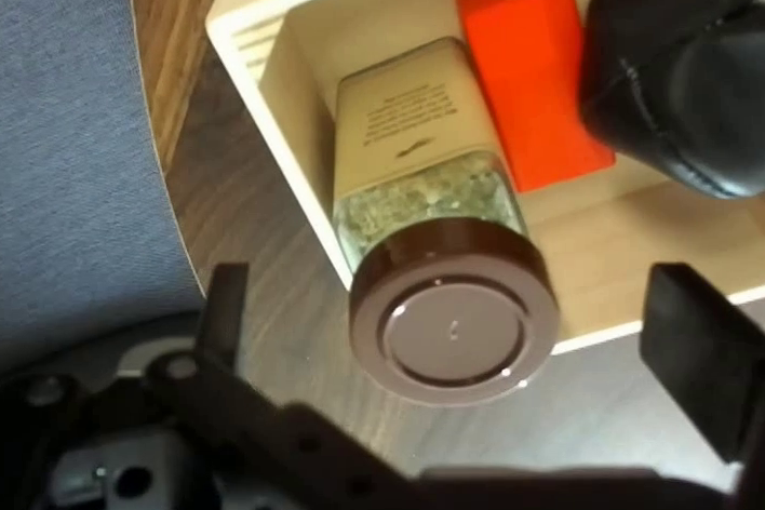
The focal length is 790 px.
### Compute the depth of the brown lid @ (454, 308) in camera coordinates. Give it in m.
0.159

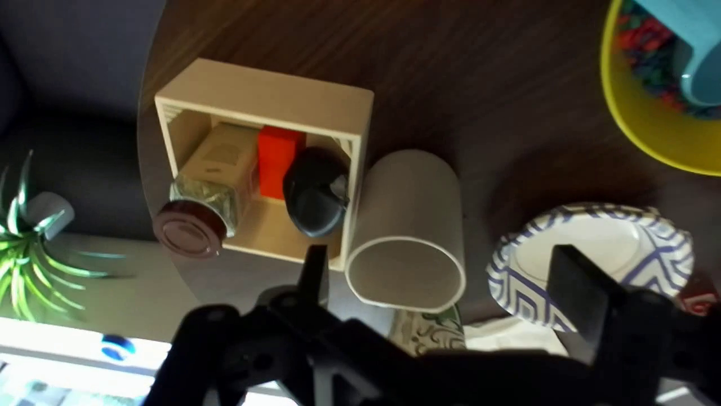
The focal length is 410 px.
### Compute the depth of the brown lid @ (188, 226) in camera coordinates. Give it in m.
0.260

